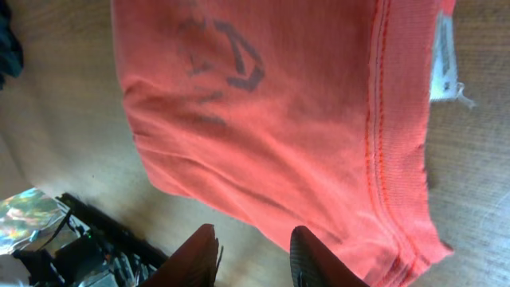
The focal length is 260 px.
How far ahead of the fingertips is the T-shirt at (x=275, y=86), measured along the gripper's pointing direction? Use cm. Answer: 9.4 cm
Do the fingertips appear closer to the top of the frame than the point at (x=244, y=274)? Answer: yes
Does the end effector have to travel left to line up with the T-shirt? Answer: no
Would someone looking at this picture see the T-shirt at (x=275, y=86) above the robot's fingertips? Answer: yes
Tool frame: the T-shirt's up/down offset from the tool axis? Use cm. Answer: 3.5 cm up
